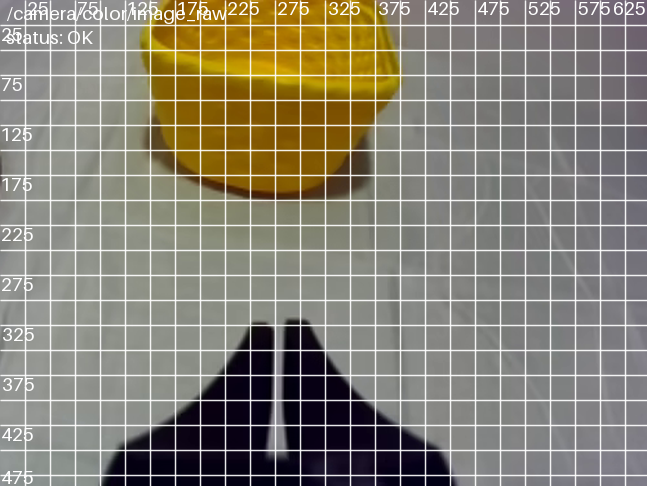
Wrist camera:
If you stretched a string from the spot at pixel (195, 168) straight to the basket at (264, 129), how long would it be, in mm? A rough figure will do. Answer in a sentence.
The direct distance between the spot at pixel (195, 168) and the basket at (264, 129) works out to 72 mm.

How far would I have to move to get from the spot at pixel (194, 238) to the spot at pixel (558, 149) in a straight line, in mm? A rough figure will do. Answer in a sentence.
The estimated distance from the spot at pixel (558, 149) to the spot at pixel (194, 238) is 442 mm.

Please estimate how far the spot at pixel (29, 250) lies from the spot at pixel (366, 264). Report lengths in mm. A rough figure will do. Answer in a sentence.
The spot at pixel (29, 250) and the spot at pixel (366, 264) sit about 232 mm from each other.

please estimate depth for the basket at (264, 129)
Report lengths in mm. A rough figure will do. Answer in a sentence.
The estimated depth of the basket at (264, 129) from the camera is 314 mm.

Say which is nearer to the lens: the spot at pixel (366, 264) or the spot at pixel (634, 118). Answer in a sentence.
Of the spot at pixel (366, 264) and the spot at pixel (634, 118), the camera is closer to the spot at pixel (366, 264).

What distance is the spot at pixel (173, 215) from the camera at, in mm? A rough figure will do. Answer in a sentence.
The distance from the camera to the spot at pixel (173, 215) is 338 mm.

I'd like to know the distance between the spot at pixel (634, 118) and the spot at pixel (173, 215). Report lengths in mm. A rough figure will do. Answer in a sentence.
The actual distance between the spot at pixel (634, 118) and the spot at pixel (173, 215) is close to 732 mm.

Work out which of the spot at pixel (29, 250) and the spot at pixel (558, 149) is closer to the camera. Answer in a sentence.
In the depth comparison of the spot at pixel (29, 250) and the spot at pixel (558, 149), the closer one is the spot at pixel (29, 250).

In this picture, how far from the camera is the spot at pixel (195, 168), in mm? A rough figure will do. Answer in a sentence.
From the viewpoint of this photo, the spot at pixel (195, 168) is 356 mm away.

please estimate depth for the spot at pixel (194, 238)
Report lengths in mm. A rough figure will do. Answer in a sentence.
The spot at pixel (194, 238) is at a depth of 330 mm.

